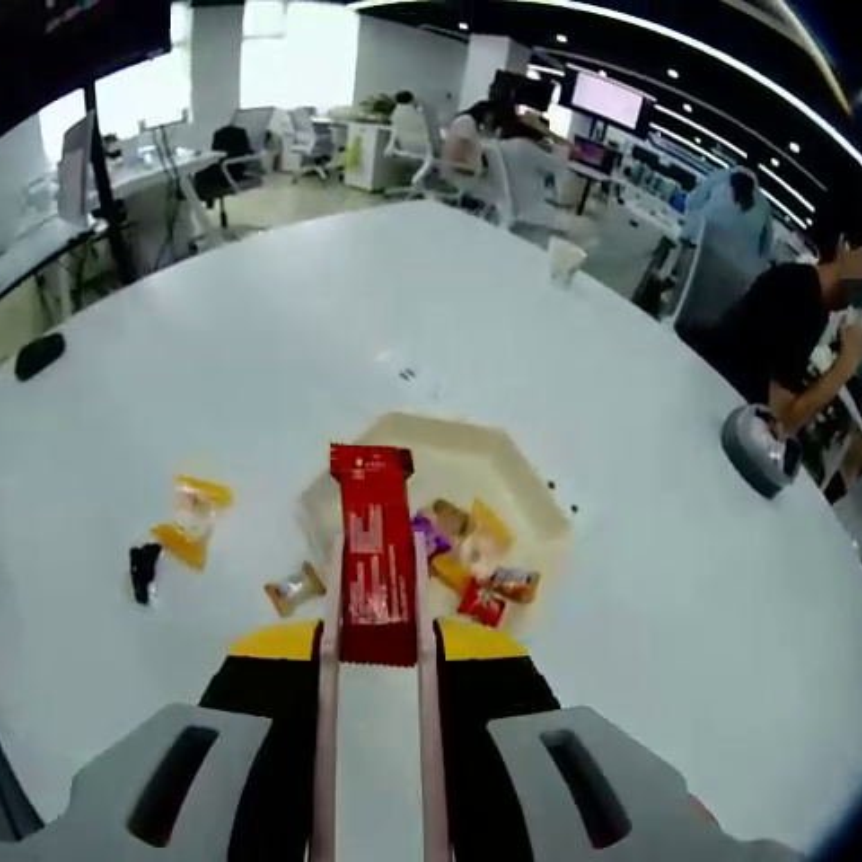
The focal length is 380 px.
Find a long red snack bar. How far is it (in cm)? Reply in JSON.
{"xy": [379, 575], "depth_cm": 12.0}
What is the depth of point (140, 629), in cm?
22.9
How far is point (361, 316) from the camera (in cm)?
48.7
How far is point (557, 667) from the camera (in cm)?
24.1
